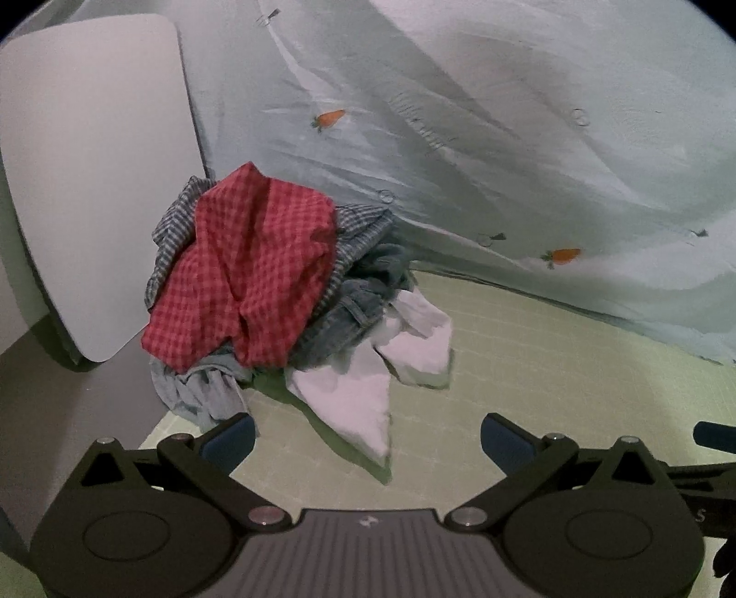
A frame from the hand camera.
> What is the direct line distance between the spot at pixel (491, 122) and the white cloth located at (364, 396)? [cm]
43.3
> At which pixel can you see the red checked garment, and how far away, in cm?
(249, 272), 39.9 cm
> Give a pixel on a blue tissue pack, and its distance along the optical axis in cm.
Not in view
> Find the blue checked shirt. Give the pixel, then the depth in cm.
(364, 219), 48.1 cm
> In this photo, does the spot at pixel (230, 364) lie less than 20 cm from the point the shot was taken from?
Nope
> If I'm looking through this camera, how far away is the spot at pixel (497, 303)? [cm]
57.5
